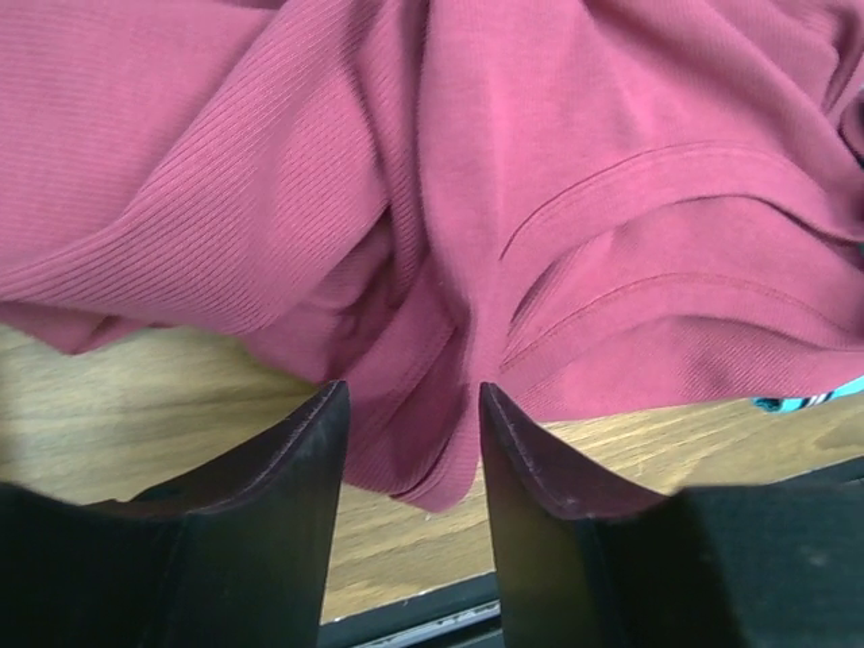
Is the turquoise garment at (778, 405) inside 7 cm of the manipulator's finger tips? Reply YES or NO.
NO
